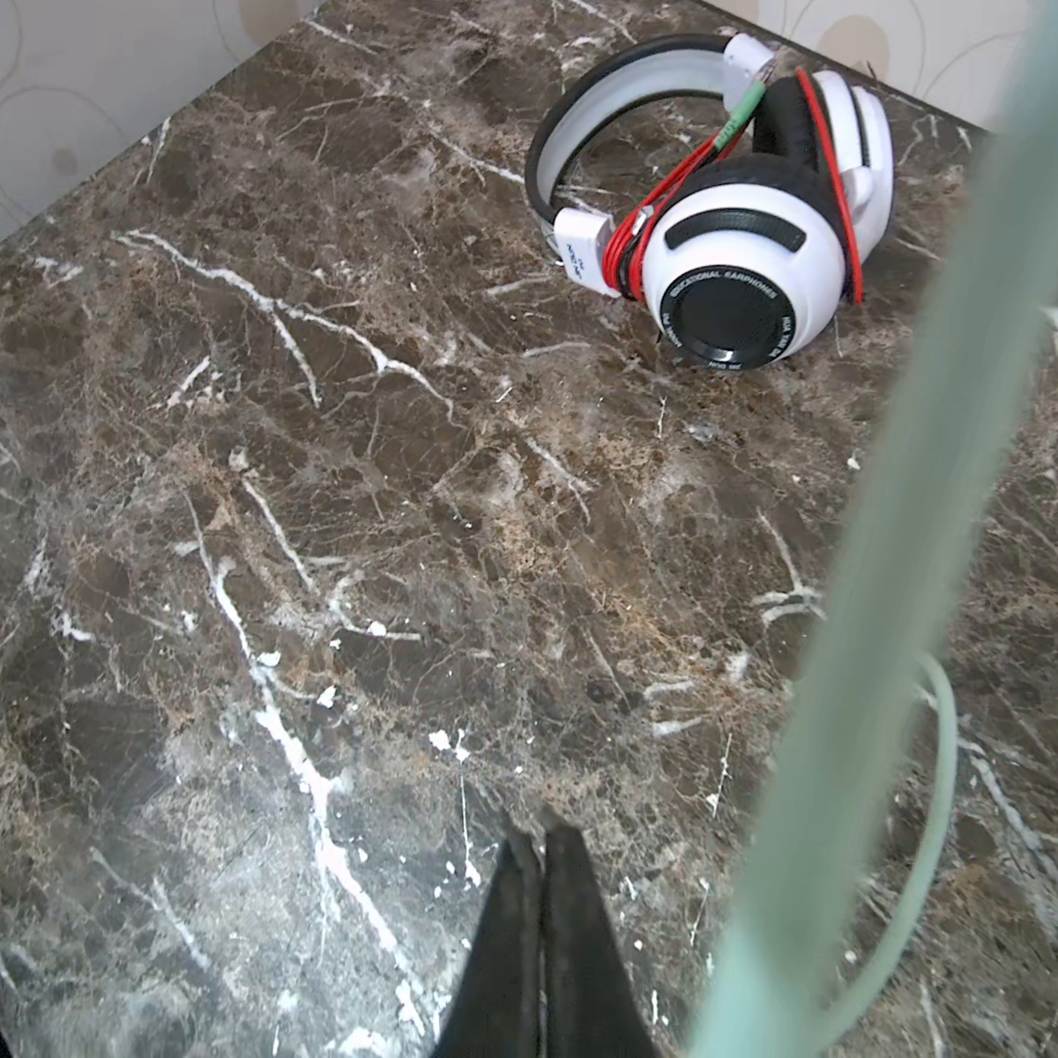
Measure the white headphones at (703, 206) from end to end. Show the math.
Actual size ≈ 16.6 cm
Opposite edges: (654, 321), (770, 50)
Size in the image = √((770 − 654)² + (321 − 50)²) = 295 px
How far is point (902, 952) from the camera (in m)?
0.240
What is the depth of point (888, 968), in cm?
23.9
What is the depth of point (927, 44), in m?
0.410
